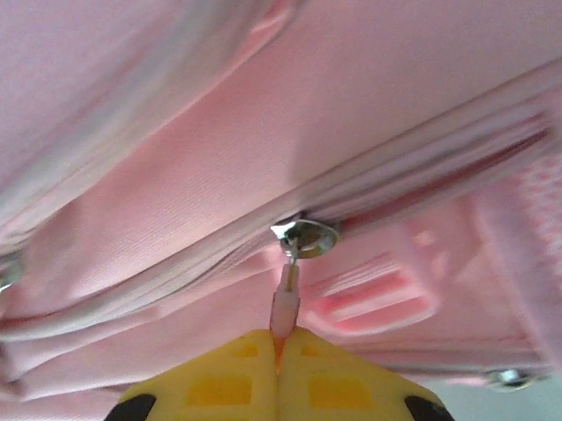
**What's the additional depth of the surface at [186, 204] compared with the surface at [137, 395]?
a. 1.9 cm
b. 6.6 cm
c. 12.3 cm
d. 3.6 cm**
d.

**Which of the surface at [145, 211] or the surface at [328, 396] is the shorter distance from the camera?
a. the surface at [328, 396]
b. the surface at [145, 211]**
a.

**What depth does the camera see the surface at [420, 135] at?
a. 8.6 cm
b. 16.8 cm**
a.

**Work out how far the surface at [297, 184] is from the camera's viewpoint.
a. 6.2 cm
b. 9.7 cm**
b.

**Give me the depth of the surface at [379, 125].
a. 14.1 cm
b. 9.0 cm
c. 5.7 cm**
b.

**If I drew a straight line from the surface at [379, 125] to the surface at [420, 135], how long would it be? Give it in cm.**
0.9 cm

